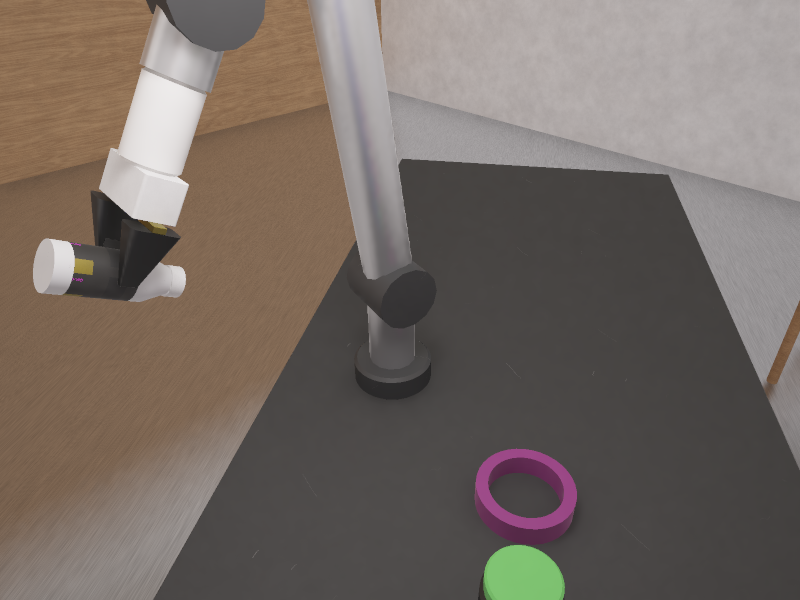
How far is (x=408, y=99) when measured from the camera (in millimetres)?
4250

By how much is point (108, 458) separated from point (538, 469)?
4.123ft

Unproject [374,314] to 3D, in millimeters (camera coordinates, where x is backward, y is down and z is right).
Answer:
(-715, 17, -30)

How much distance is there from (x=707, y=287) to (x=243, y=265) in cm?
174.5

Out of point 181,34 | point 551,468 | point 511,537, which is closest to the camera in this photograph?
point 181,34

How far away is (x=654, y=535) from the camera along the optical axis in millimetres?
589

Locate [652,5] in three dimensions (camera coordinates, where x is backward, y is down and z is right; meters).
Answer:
(-2.879, -1.407, 1.207)

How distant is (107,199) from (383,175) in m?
0.25

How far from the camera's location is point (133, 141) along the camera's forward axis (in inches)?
19.11

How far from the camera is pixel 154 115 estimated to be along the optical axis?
0.48 m

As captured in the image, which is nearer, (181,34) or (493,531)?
(181,34)

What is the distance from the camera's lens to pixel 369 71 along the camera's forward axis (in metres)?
0.54

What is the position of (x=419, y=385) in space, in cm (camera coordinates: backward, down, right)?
(-75.5, 10.7, 2.4)

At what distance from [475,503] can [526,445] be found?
0.10m

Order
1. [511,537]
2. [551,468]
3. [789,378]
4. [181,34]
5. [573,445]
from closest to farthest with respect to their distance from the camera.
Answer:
1. [181,34]
2. [511,537]
3. [551,468]
4. [573,445]
5. [789,378]

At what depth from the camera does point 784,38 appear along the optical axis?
2544 mm

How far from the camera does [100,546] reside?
1.31m

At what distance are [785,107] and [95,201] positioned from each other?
9.759 ft

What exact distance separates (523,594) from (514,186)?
1.01 metres

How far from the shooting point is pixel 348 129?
57.2 cm

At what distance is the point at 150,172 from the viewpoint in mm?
490

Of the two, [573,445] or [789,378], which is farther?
[789,378]
